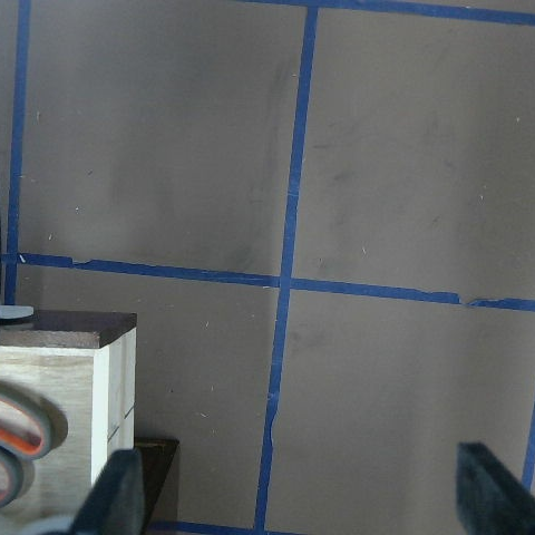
Distance the end effector must still advance to come level with the scissors (millimeters)? Digits only.
149
For the scissors, what's the left/right correction for the gripper (millimeters)? Digits only. Use signs: + is right.
-161
